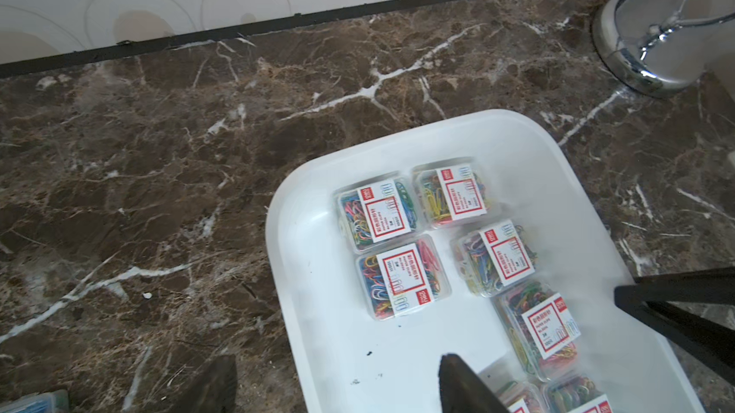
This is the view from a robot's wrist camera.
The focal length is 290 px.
Q: What's the left-right and up-down distance between where the gripper is pointing and the tray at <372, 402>?
A: Right: 2.9 cm and down: 14.8 cm
Q: Ignoring left-right and up-down, how far ahead of the fingers along the gripper's axis is the tray?
A: About 7.9 cm
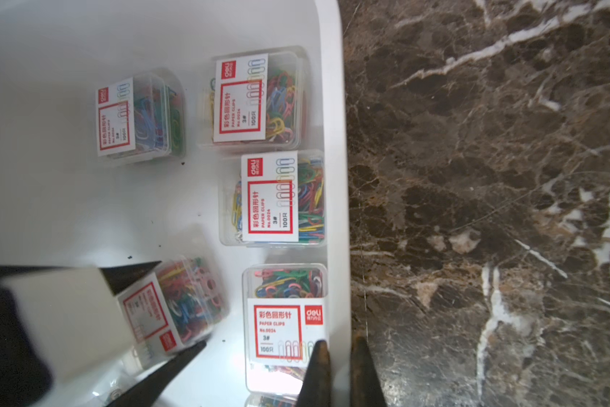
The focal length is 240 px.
Q: Ignoring left-right and up-down, how far ahead of the fingers along the gripper's axis is the large shallow white plastic tray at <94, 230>?
A: About 11.0 cm
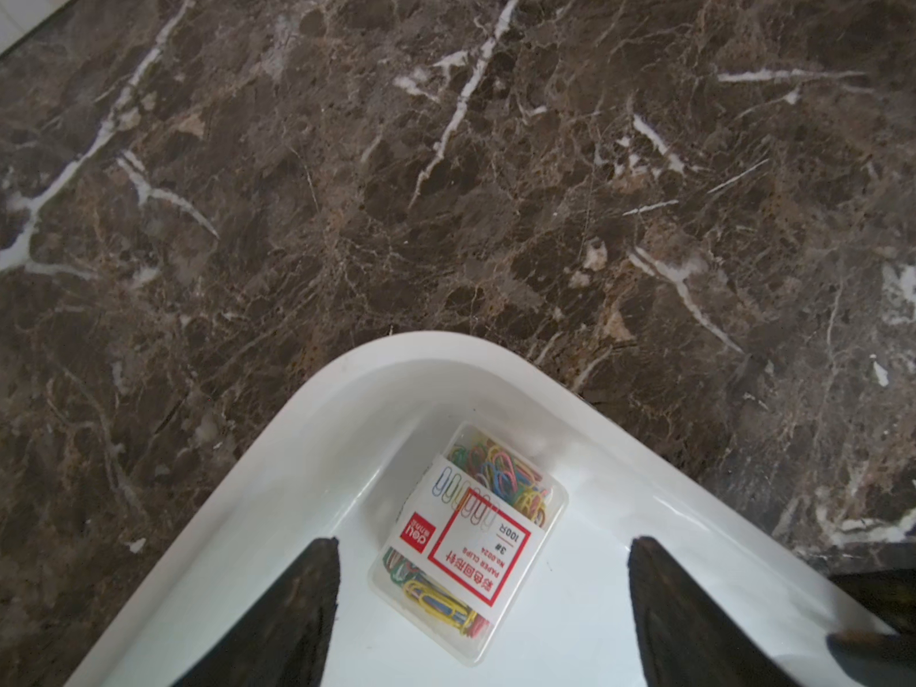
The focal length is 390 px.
Q: Ignoring left-right and up-down, how far ahead of the fingers along the gripper's axis is the label at <462, 534>?
A: About 3.8 cm
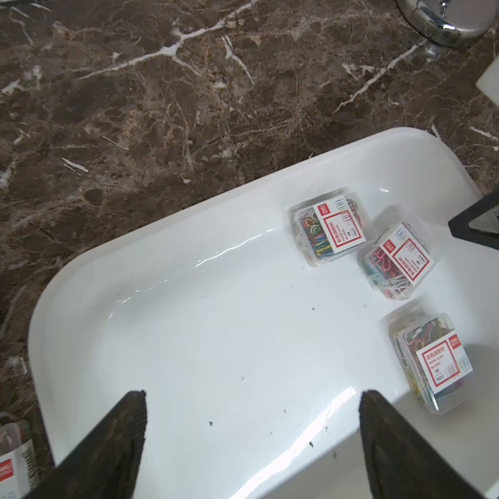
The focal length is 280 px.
Q: Ignoring left-right and up-down, how far ahead of the fingers along the gripper's axis is the large shallow white plastic tray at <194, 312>?
A: About 13.2 cm
